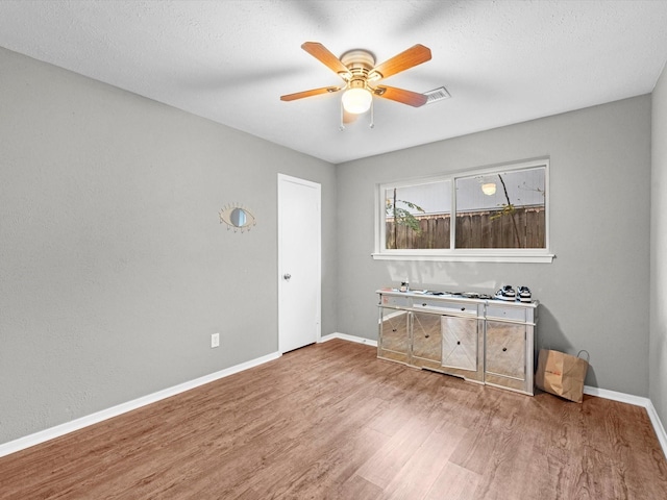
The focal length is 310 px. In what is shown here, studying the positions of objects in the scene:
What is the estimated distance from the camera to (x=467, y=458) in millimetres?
1942

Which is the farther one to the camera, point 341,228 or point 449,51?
point 341,228

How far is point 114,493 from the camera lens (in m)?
1.68

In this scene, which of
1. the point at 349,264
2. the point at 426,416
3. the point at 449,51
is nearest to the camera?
the point at 449,51

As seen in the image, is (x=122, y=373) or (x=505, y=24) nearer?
(x=505, y=24)

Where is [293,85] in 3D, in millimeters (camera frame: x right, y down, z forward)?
(-312, -1276, 2434)

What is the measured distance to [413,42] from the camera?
1.93 metres

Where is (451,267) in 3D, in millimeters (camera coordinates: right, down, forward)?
(1368, 199, 3621)

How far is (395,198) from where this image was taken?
4273mm

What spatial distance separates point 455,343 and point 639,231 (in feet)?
5.87

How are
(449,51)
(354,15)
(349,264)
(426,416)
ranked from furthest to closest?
(349,264)
(426,416)
(449,51)
(354,15)

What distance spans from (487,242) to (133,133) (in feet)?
11.8

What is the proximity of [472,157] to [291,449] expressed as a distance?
3.27 metres

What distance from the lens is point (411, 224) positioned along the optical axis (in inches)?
162

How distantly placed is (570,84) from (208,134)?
10.3 ft

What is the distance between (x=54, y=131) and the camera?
2199 mm

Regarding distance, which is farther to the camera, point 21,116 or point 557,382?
point 557,382

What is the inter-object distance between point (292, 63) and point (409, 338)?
2864 millimetres

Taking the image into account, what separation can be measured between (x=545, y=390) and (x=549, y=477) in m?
1.22

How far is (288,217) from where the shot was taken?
12.8 ft

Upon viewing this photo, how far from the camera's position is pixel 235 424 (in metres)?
2.33

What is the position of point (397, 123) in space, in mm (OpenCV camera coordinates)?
(643, -1271, 3143)

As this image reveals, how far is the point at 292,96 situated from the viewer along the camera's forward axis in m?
2.09
